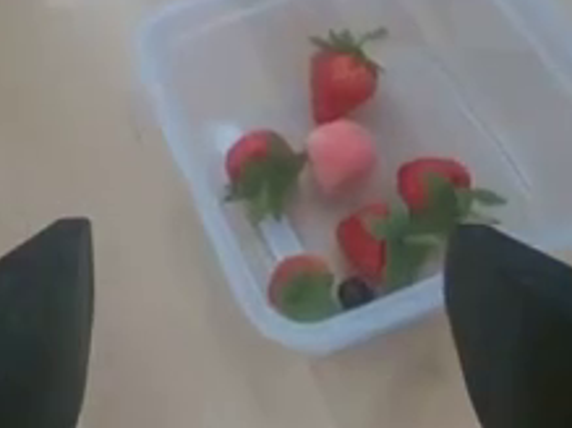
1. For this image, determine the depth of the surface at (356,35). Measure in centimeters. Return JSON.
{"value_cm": 41.1}
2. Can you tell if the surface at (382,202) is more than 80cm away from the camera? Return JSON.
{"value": false}
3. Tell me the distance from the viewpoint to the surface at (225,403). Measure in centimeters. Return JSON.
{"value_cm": 34.5}
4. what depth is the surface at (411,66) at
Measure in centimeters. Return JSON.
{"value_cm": 42.2}
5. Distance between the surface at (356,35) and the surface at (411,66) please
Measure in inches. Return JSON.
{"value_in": 1.3}
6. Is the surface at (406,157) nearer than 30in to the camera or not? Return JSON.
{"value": true}
